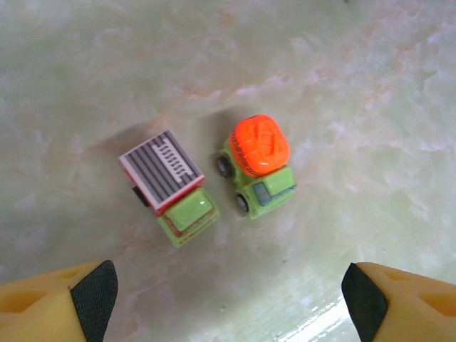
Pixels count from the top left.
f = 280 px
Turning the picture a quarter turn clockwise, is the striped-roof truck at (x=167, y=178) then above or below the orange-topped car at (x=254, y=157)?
Above
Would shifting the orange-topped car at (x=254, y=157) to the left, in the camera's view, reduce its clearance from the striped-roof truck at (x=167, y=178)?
Yes
